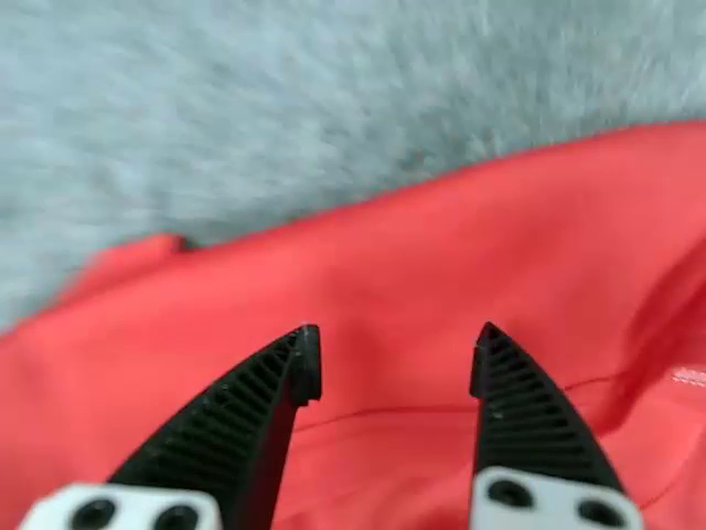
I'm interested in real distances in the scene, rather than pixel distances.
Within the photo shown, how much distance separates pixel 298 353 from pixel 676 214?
0.13 meters

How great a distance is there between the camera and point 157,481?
3.21 inches

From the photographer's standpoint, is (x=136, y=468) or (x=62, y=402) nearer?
(x=136, y=468)

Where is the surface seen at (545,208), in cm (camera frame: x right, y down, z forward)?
(6.6, -1.6, 16.3)

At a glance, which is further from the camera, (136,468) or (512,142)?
(512,142)

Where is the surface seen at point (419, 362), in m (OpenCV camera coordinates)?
(0.028, 0.037, 0.177)

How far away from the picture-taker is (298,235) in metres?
0.17

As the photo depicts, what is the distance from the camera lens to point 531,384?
102 mm

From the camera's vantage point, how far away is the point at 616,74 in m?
0.16

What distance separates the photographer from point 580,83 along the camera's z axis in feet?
0.54

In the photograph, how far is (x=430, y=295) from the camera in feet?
0.56

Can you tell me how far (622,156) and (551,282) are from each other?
0.04 meters

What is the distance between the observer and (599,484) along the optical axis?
0.08 metres

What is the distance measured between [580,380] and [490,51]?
0.11 metres

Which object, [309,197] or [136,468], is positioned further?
[309,197]

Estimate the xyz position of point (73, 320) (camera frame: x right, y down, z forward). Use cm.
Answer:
(-9.0, 2.1, 17.0)

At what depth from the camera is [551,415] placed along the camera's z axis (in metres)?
0.09

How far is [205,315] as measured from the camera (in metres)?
0.17

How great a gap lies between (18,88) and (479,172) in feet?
0.49

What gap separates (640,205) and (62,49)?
19.0 centimetres

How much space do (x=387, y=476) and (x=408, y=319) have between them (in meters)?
0.06
